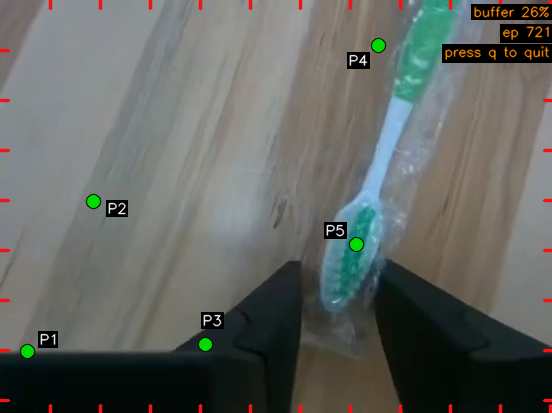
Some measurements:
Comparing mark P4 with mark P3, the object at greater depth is mark P4.
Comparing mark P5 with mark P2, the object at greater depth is mark P2.
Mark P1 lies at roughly 11.2 cm from the camera.
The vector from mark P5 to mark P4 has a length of 5.8 cm.
